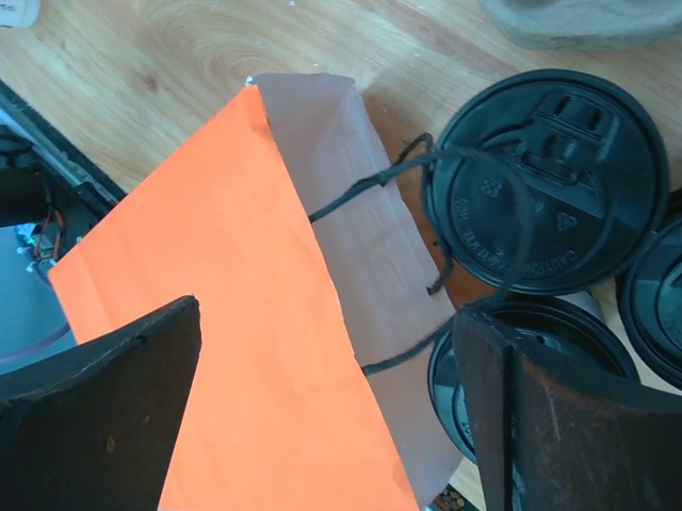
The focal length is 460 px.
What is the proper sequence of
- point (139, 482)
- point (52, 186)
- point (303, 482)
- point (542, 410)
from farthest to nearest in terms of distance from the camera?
point (52, 186) → point (303, 482) → point (139, 482) → point (542, 410)

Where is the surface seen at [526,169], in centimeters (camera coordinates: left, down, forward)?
(-7.4, -3.4, 18.1)

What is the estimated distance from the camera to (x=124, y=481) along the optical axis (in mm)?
100

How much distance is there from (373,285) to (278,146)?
0.082 meters

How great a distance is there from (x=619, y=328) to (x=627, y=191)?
14.1cm

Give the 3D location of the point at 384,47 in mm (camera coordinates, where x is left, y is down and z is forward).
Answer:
(-29, -140, 306)

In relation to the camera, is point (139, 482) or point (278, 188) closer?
point (139, 482)

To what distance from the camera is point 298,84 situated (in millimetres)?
242

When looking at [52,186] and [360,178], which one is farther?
[52,186]

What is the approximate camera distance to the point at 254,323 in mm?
230

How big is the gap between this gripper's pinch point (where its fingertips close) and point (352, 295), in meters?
0.066

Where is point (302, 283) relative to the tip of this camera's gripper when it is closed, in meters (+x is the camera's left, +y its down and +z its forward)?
(0.013, -0.004, 0.063)

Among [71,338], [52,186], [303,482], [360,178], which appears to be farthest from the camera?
[71,338]

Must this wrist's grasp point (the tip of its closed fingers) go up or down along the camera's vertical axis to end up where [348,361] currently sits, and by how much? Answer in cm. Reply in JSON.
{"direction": "down", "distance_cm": 3.0}

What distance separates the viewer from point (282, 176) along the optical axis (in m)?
0.213

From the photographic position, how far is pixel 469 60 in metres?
0.282

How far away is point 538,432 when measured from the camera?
8.2 cm

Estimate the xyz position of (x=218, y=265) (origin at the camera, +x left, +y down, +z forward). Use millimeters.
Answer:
(64, 5, 240)

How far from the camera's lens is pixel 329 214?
0.223 meters

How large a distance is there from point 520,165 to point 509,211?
0.019 m

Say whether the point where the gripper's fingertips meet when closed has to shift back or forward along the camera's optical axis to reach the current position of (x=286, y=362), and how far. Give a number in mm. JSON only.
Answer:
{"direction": "forward", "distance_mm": 72}

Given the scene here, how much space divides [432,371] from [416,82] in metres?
0.190

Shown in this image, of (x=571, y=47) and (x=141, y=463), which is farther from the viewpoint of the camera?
(x=571, y=47)

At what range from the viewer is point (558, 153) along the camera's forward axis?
175 millimetres

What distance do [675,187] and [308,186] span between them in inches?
7.92

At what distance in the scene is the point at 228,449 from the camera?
251mm

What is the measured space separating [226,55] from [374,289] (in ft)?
0.823
